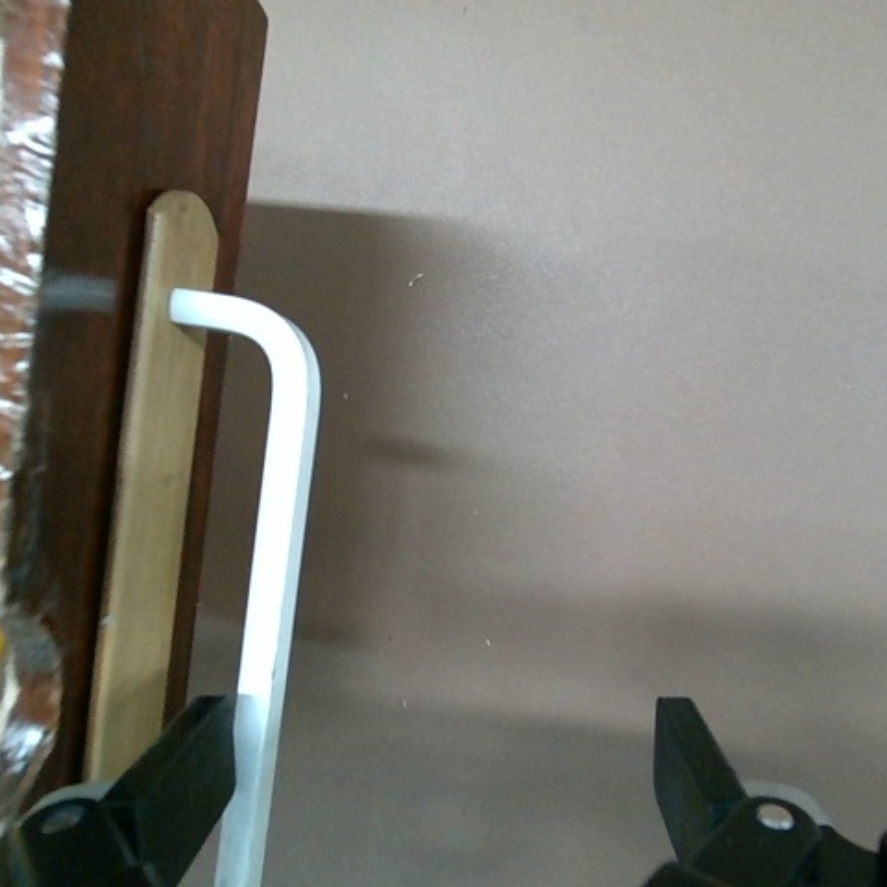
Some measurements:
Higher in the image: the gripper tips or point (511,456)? point (511,456)
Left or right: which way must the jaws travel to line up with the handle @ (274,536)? left
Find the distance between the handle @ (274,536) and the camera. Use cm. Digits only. 15.0
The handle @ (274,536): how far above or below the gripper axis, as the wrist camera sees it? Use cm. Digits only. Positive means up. 4.5
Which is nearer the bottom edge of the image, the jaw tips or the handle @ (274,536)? the jaw tips
